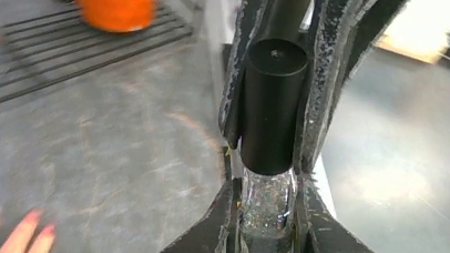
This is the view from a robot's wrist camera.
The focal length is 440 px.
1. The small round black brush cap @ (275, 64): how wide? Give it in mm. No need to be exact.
Around 13 mm
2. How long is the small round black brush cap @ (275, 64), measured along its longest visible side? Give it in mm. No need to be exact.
Around 36 mm
